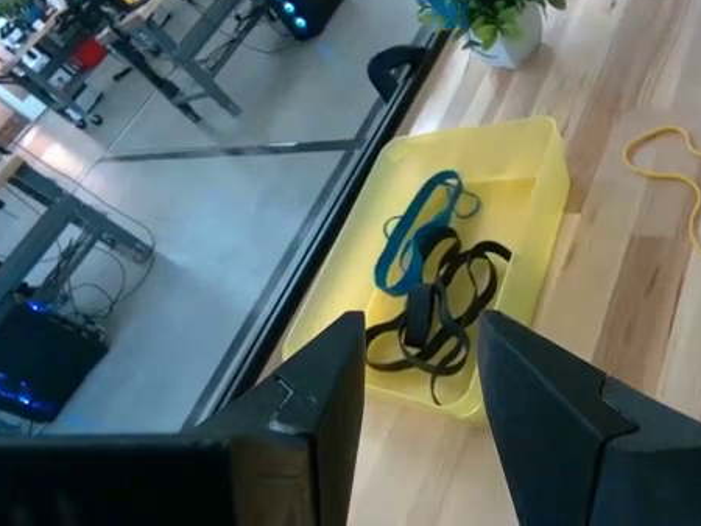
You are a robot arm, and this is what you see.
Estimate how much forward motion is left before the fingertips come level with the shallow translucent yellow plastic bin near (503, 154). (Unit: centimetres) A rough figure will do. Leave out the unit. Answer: 38
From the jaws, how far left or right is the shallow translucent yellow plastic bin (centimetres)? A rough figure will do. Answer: 10 to the right
